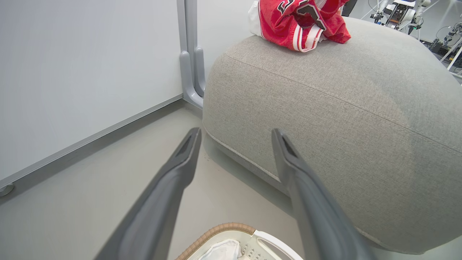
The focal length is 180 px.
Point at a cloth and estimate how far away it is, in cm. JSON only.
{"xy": [292, 22], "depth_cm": 32.6}
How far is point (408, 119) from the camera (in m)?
0.245
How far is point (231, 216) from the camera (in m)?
0.436
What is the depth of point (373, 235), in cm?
31.4
